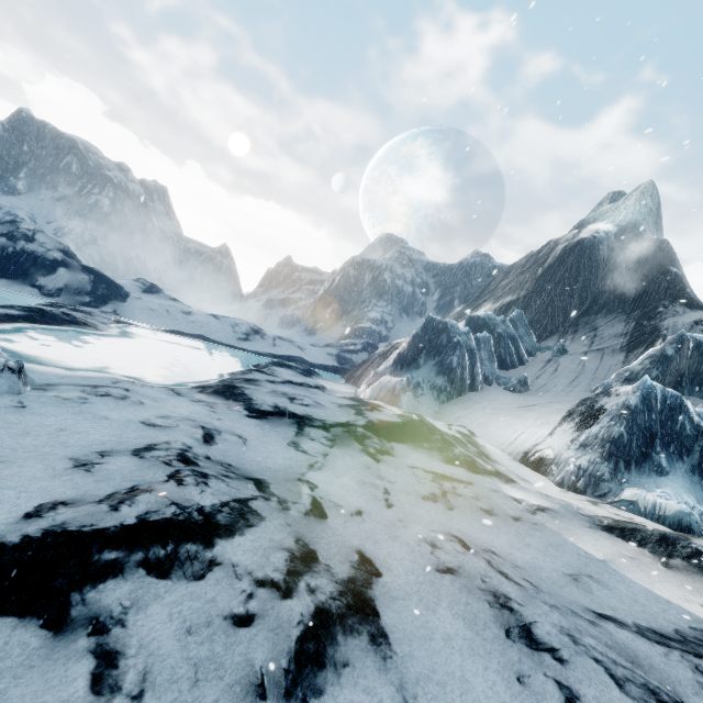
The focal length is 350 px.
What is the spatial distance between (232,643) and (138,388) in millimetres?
10150

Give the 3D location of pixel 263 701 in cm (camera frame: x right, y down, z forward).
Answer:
(-77, 307, 308)

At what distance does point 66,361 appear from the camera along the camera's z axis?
14219 millimetres

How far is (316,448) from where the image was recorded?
10.1 metres

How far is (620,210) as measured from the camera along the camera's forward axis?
45.9 meters

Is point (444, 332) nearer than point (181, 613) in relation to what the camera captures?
No

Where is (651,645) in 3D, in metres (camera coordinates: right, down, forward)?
(4.59, 4.49, 5.37)

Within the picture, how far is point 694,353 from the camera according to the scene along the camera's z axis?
72.4 feet

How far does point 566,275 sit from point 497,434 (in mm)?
27880

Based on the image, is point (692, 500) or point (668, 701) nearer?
point (668, 701)

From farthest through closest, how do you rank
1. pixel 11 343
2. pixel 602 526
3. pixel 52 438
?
pixel 11 343 > pixel 602 526 > pixel 52 438

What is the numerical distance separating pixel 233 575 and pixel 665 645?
6.65 m

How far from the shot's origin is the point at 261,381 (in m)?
17.9

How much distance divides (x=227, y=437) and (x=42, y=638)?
20.1 ft

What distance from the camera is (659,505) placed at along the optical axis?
12.1 meters

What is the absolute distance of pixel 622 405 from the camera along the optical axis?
17.1m

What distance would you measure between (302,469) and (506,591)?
4715 millimetres

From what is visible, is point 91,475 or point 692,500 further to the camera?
point 692,500

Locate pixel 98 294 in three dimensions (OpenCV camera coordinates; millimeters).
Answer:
(-25143, -5618, 34906)

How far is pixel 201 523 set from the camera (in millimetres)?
4750

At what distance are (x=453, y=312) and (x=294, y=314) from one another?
117ft

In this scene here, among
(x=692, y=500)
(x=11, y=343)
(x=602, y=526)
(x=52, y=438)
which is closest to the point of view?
(x=52, y=438)

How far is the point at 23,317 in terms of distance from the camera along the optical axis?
18734mm
